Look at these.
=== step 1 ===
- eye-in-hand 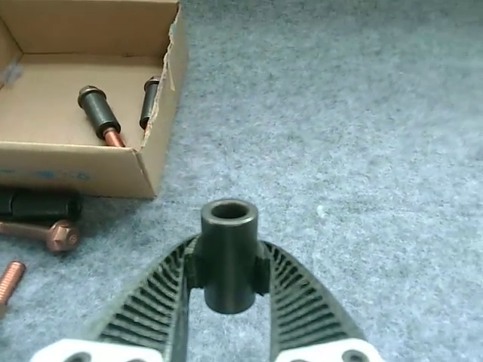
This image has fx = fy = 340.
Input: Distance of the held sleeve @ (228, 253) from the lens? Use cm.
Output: 10.6 centimeters.
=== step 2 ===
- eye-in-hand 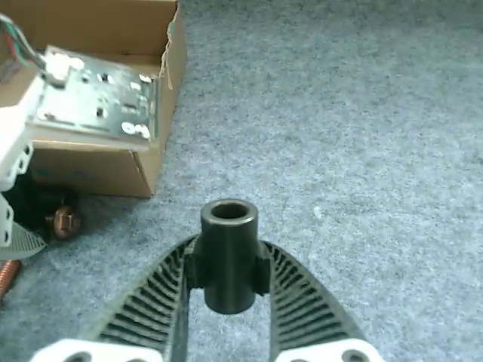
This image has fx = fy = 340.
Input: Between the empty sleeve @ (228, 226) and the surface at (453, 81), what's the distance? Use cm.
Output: 27.7 centimeters.
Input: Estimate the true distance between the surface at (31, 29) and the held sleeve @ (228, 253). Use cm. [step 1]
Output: 29.6 centimeters.
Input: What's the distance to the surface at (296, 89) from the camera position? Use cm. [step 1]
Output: 28.2 centimeters.
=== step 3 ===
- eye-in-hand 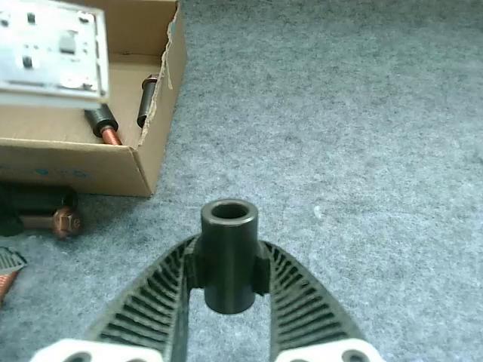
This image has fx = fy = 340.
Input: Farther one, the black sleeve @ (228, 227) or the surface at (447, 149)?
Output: The surface at (447, 149).
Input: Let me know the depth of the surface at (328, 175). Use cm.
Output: 23.7 centimeters.
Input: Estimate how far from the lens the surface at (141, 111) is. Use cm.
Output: 24.9 centimeters.
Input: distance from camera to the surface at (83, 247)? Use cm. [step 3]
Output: 20.8 centimeters.
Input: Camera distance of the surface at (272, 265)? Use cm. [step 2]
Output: 10.7 centimeters.
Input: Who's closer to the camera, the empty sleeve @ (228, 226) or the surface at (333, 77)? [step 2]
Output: The empty sleeve @ (228, 226).
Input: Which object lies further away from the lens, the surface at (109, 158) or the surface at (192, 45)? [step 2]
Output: The surface at (192, 45).
